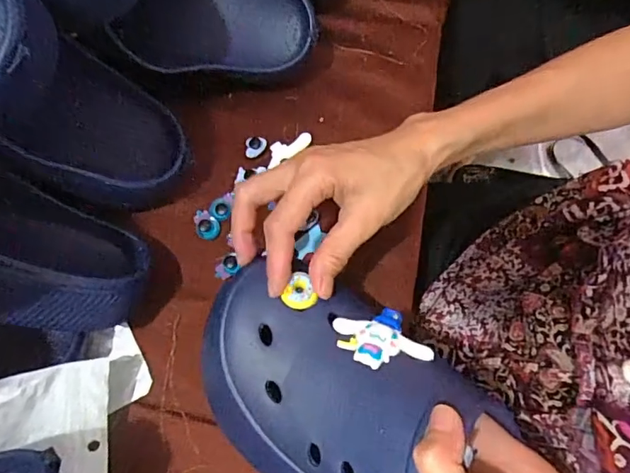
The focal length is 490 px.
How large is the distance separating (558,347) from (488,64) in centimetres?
40.5

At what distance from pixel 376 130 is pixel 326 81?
66 mm

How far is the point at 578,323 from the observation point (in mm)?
320

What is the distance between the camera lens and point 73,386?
1.065 ft

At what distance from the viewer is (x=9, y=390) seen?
299mm

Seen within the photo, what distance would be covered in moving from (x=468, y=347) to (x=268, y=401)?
23.9cm

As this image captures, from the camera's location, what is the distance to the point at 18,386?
0.30 meters

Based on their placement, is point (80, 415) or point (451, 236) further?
point (451, 236)

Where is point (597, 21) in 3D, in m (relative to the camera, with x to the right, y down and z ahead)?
(0.334, -0.255, 0.582)

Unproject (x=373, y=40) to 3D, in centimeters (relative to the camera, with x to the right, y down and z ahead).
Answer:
(5.5, -18.5, 46.5)

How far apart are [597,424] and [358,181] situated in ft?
0.66

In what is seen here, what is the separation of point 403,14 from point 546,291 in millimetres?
292

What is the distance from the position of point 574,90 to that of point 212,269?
0.975ft

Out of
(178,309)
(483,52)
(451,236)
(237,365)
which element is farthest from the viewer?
(483,52)

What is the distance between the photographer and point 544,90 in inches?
13.35

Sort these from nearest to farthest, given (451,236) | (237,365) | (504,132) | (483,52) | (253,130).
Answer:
(237,365) → (504,132) → (253,130) → (451,236) → (483,52)

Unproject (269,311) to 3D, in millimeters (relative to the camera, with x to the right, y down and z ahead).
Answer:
(-29, 47, 309)

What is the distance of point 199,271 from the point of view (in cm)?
39.6

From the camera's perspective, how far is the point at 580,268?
15.18 inches

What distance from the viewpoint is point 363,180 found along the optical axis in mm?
297

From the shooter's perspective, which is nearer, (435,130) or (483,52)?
(435,130)

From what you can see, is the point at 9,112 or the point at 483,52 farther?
the point at 483,52

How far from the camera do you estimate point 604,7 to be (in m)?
0.57
